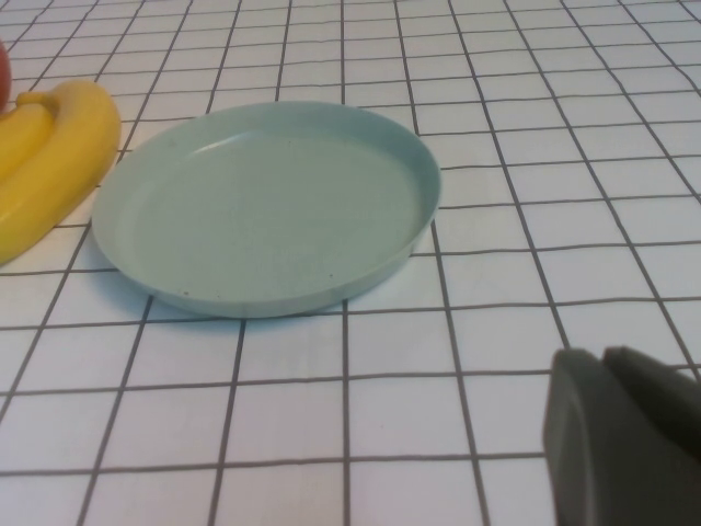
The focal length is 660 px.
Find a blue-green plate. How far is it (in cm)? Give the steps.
Location: (261, 210)
Edges: (93, 222), (438, 198)
Size in pixels = sqrt((438 - 93)^2 + (222 - 198)^2) = 346 px
Actual size: about 19.3 cm
Depth = focal length * actual size / size in pixels = 660 * 19.3 / 346 = 36.8 cm
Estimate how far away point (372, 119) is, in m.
0.445
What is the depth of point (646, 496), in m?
0.072
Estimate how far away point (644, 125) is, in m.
0.463
